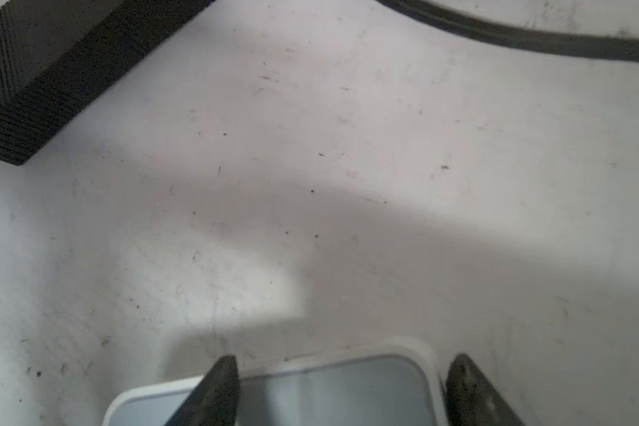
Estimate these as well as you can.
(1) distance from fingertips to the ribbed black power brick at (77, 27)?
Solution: Right now, the ribbed black power brick at (77, 27) is 179 mm from the gripper tips.
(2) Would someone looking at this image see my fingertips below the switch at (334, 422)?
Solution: No.
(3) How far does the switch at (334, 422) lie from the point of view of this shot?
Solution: The switch at (334, 422) sits 89 mm from the camera.
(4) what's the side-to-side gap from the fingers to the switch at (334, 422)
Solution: With respect to the gripper tips, the lateral displacement of the switch at (334, 422) is 2 mm left.
